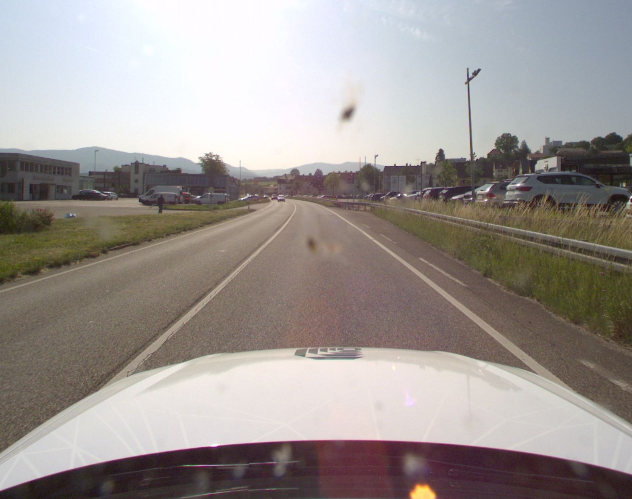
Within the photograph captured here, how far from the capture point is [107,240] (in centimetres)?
1268

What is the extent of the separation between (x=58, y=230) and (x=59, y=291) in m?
10.0

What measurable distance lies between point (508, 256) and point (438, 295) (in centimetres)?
185

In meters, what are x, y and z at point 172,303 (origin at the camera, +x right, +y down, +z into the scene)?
(-2.12, 0.76, 6.29)

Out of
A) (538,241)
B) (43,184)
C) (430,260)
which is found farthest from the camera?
(43,184)

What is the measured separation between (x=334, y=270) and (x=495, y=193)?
11.6 metres

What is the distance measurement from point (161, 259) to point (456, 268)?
713 cm

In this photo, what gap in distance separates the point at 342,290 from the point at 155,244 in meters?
9.71

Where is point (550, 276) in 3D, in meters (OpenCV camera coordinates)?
(3.42, 0.37, 6.00)

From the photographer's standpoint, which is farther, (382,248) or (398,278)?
(382,248)

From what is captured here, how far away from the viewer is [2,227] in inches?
547

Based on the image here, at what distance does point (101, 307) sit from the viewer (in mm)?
6131

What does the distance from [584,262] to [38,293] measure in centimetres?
842

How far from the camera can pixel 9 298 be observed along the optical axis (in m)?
6.84

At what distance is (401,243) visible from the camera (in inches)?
517

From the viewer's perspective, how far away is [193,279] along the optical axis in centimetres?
786

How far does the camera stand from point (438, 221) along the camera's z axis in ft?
45.7

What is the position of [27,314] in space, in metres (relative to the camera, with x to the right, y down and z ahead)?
(-3.90, 0.84, 5.78)

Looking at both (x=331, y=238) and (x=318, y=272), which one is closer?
(x=318, y=272)

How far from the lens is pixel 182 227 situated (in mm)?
18859

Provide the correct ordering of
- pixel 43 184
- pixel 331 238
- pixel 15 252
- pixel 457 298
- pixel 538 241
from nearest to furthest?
1. pixel 457 298
2. pixel 538 241
3. pixel 15 252
4. pixel 331 238
5. pixel 43 184

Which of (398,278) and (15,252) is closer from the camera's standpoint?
(398,278)

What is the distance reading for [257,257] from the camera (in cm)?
1045
